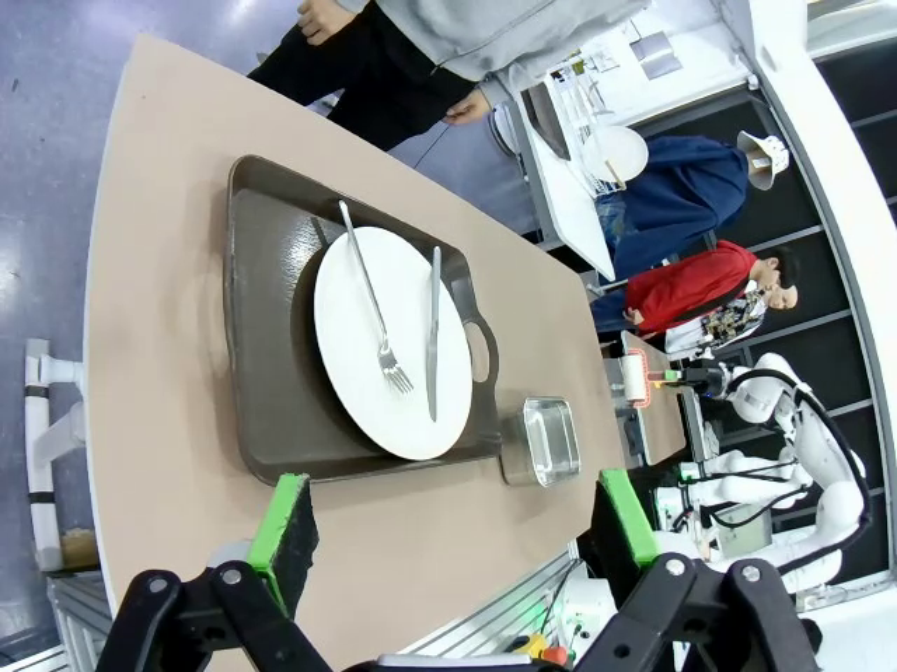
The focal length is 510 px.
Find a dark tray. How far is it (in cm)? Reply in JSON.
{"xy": [295, 426], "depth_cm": 41.0}
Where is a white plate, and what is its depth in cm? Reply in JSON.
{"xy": [618, 146], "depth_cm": 184.5}
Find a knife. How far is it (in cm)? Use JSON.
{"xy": [437, 252], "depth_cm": 62.6}
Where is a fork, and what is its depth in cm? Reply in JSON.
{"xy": [394, 374], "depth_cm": 52.1}
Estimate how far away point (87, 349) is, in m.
0.28
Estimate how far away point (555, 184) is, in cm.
143.5
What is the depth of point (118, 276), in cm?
30.8
